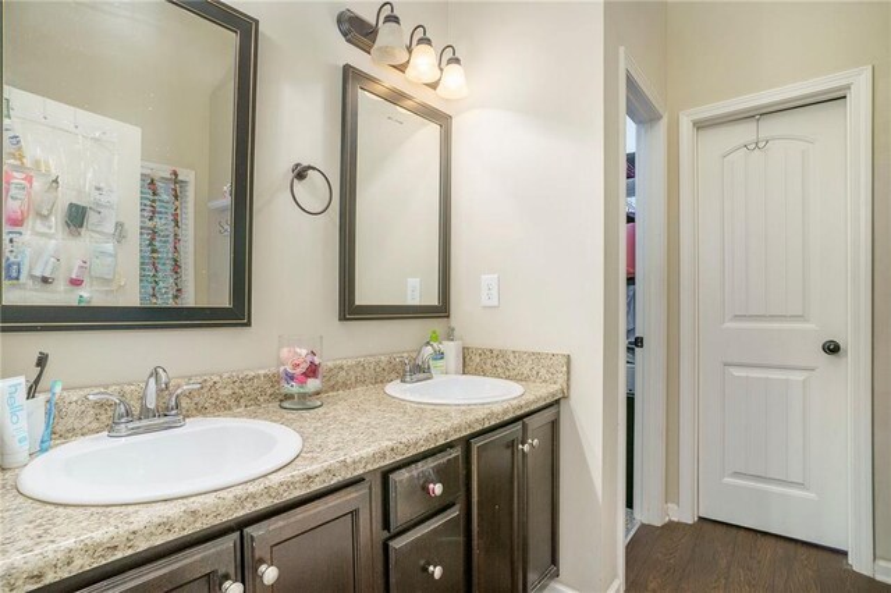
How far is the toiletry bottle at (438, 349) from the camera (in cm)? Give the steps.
Opposite edges: (435, 329), (438, 374)
Actual size across the view ≈ 17.4 cm
Apparent size = √((438 - 435)² + (374 - 329)²) = 45 px
Focal length ≈ 450 px
Depth = focal length · actual size / apparent size = 450 · 17.4 / 45 = 174.0 cm
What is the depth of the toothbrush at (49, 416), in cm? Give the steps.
Opposite edges: (56, 380), (43, 452)
Actual size across the view ≈ 14.0 cm
Apparent size = √((56 - 43)² + (452 - 380)²) = 73 px
Depth = focal length · actual size / apparent size = 450 · 14.0 / 73 = 86.3 cm
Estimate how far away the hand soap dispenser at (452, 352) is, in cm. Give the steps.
Opposite edges: (451, 325), (453, 374)
Actual size across the view ≈ 19.5 cm
Apparent size = √((453 - 451)² + (374 - 325)²) = 49 px
Depth = focal length · actual size / apparent size = 450 · 19.5 / 49 = 179.1 cm
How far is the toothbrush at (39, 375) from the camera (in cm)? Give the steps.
Opposite edges: (44, 351), (30, 399)
Actual size across the view ≈ 9.8 cm
Apparent size = √((44 - 30)² + (399 - 351)²) = 50 px
Depth = focal length · actual size / apparent size = 450 · 9.8 / 50 = 88.2 cm
